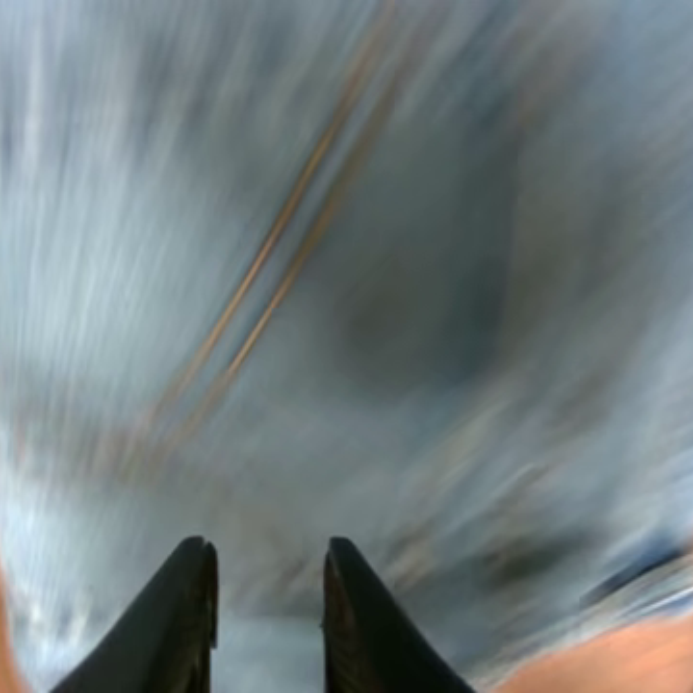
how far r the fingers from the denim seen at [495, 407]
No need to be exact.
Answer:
139 millimetres
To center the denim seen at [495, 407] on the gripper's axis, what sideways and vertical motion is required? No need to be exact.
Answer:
76 millimetres to the right, 38 millimetres down
